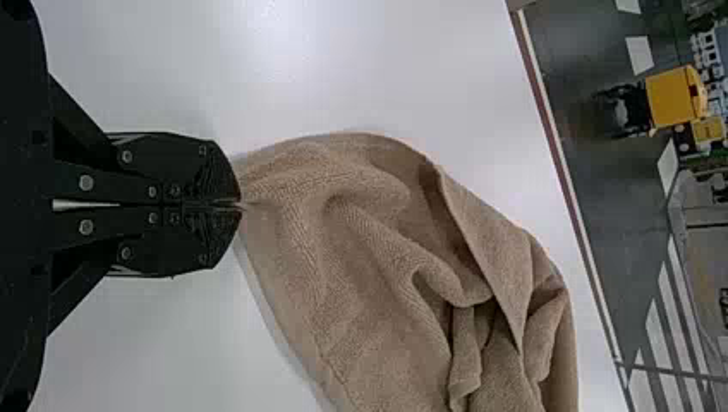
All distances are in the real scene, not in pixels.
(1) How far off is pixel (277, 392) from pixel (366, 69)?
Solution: Around 25.8 cm
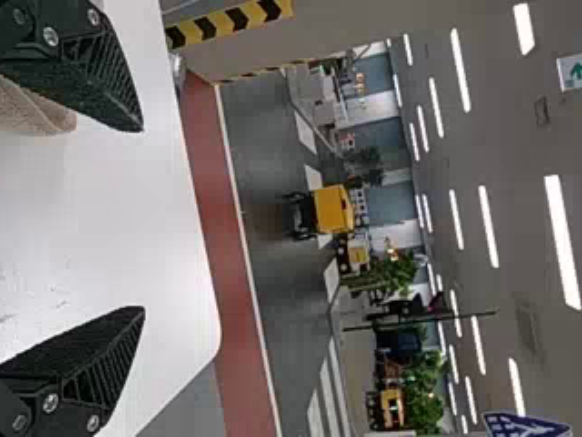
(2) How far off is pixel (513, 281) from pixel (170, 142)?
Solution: Around 584.6 cm
